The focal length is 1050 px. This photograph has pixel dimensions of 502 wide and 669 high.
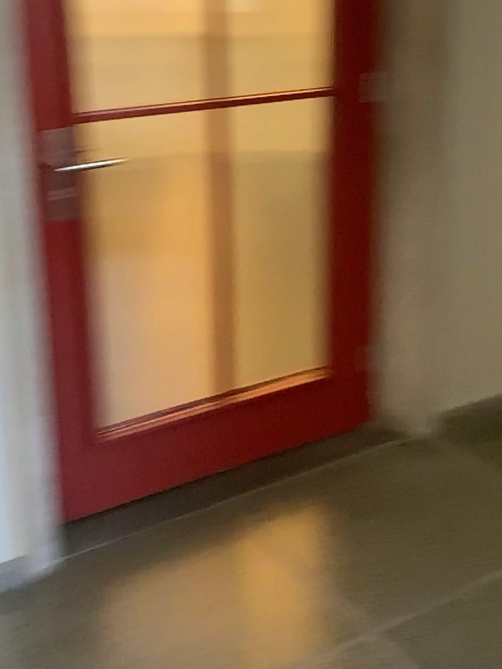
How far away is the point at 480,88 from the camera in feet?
10.3

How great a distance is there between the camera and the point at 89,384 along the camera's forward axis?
289 centimetres

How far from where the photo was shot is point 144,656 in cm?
244

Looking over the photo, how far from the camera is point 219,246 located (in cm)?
297

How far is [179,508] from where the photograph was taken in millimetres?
3008

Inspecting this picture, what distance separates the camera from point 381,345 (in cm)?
320

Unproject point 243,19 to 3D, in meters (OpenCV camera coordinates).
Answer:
(-0.02, -0.85, 2.77)

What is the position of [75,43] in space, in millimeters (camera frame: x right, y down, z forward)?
(-428, -707, 2542)

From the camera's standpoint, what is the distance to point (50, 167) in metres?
2.62

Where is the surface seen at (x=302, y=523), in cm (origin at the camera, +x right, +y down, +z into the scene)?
(14, 51, 292)

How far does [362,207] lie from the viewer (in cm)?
311

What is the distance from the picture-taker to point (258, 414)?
3.23 metres

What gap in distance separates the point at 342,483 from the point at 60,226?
1.11 metres
